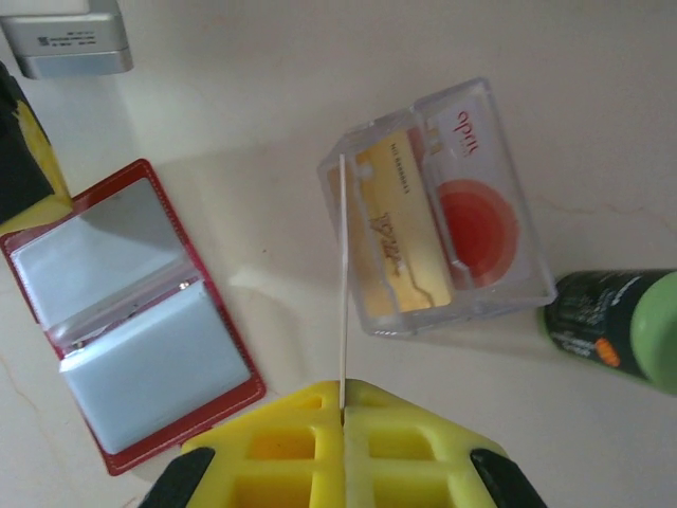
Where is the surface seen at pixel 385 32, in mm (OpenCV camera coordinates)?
(29, -132, 247)

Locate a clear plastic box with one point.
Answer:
[434,211]

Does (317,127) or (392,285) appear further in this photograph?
(317,127)

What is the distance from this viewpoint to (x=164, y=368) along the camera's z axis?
0.231 metres

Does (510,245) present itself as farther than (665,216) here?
No

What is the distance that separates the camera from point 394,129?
0.198 m

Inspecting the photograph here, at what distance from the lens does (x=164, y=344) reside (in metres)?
0.232

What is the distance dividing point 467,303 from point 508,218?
42 mm

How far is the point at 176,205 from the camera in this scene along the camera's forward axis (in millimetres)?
246

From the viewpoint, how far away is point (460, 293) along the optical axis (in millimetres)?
191

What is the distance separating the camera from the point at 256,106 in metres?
0.248

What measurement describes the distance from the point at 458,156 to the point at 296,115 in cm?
10.3

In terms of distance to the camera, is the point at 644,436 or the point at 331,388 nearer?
the point at 331,388

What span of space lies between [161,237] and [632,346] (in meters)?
0.231

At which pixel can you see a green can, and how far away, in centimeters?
(618, 328), 16.1 centimeters

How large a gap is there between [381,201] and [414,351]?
8.9cm

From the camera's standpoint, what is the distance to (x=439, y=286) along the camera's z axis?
194 mm

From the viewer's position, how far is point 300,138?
246mm

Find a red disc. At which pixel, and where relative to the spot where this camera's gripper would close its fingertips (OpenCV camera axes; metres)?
(477, 217), offset (0.063, -0.050, 0.095)

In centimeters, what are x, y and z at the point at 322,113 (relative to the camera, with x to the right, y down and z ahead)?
(-0.8, -8.3, 24.6)
